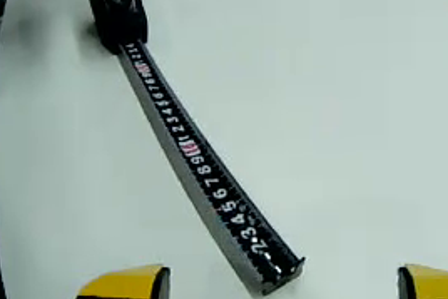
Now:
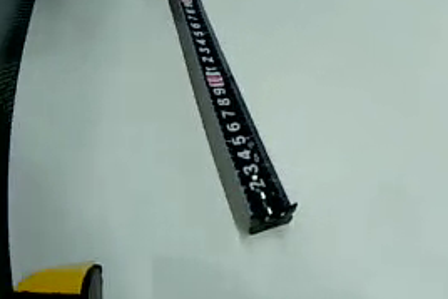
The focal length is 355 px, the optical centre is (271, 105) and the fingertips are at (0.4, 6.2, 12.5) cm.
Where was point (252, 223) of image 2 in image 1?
[264, 286]
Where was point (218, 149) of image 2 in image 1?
[209, 219]
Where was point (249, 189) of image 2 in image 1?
[252, 253]
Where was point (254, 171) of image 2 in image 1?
[253, 233]
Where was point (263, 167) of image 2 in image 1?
[260, 228]
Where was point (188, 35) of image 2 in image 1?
[152, 107]
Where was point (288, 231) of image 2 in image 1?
[299, 283]
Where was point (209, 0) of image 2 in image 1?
[166, 67]
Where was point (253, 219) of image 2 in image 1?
[264, 282]
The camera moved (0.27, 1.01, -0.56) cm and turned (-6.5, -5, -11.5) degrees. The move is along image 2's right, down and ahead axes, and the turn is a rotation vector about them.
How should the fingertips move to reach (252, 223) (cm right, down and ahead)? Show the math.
Same point in image 1: (264, 286)
Lens distortion: too large to triangulate
Depth: about 17.4 cm
Right of the camera: about -1.0 cm
Down from the camera: about 6.1 cm
From the fingertips = (right, down, depth) - fingertips = (-1.0, 6.1, 17.4) - (0.4, 6.2, 12.5) = (-1.4, -0.1, 4.9) cm
Between the fingers? no
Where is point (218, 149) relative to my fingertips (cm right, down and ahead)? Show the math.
Same point in image 1: (209, 219)
Lens distortion: too large to triangulate
Depth: about 20.5 cm
Right of the camera = (x - centre x) * depth / focal length = (218 - 271) * 20.5 / 355 = -3.1 cm
Down from the camera = (y - centre y) * depth / focal length = (149 - 105) * 20.5 / 355 = 2.5 cm
From the fingertips = (right, down, depth) - fingertips = (-3.1, 2.5, 20.5) - (0.4, 6.2, 12.5) = (-3.5, -3.7, 8.0) cm
Between the fingers? no
